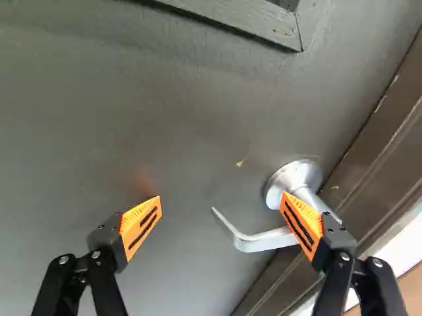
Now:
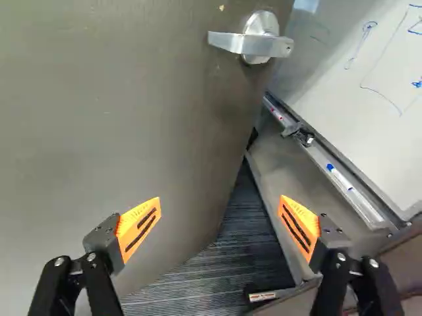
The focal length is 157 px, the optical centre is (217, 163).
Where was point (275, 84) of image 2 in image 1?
hidden
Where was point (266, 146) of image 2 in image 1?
hidden
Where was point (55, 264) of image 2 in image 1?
on the gripper
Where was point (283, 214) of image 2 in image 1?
moved
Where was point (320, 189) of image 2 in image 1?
hidden
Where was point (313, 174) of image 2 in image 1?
hidden
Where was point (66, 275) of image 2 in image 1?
on the gripper
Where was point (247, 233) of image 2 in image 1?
hidden
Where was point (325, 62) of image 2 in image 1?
hidden
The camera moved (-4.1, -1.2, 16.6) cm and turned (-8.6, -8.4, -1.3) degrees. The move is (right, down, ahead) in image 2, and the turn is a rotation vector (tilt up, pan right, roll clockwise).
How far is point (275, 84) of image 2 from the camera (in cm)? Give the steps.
Same point in image 1: hidden, so can't triangulate
Depth by eye ≈ 101.8 cm
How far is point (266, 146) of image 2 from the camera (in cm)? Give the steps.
Same point in image 1: hidden, so can't triangulate
Depth by eye ≈ 138.3 cm
